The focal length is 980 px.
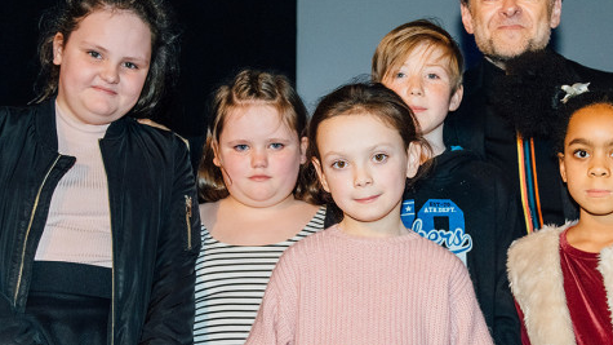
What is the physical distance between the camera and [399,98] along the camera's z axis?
1956mm

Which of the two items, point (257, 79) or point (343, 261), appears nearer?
point (343, 261)

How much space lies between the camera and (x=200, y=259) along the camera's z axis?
233cm

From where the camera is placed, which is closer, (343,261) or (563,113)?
(343,261)

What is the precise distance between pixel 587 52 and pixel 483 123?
1214mm

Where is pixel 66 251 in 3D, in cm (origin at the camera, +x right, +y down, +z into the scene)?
(-50, 17, 212)

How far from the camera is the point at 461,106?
2690 mm

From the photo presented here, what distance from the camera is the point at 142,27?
2.33m

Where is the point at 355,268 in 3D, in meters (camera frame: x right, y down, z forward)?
(0.09, 0.18, 1.80)

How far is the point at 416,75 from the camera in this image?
2.42m

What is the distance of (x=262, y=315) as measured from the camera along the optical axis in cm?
183

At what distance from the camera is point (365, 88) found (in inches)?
76.3

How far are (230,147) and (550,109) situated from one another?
78cm

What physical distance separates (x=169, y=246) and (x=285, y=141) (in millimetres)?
366

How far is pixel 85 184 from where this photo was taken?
2201 mm

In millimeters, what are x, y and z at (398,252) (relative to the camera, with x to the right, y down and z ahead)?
(170, 149, 1820)

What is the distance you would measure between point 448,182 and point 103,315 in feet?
2.75

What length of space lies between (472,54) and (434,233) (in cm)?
139

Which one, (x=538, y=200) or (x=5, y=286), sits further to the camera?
(x=538, y=200)

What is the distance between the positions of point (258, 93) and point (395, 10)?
133 cm

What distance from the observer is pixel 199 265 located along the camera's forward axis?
7.60 ft
